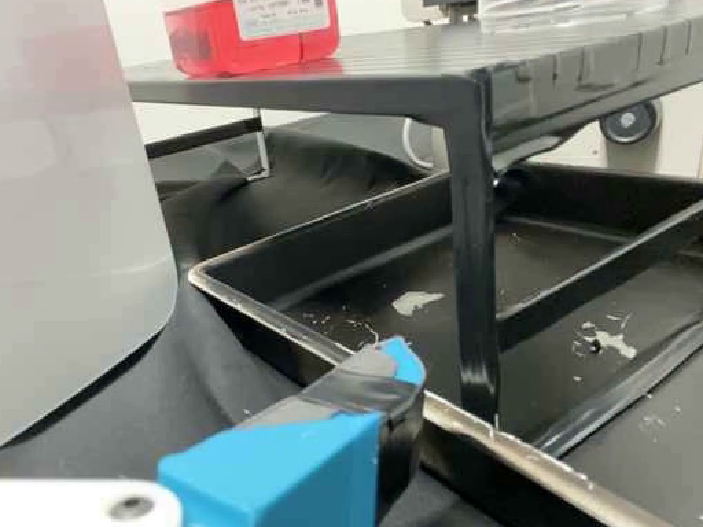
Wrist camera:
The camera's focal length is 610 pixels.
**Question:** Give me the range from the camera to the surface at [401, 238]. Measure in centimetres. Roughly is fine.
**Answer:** Depth: 45 cm.

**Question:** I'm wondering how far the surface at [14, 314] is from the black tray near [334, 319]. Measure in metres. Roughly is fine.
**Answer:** It's about 0.17 m.

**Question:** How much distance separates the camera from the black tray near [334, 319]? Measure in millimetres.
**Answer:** 370 mm from the camera.

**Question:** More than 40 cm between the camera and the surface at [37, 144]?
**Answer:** no

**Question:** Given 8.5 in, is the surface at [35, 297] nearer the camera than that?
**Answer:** no

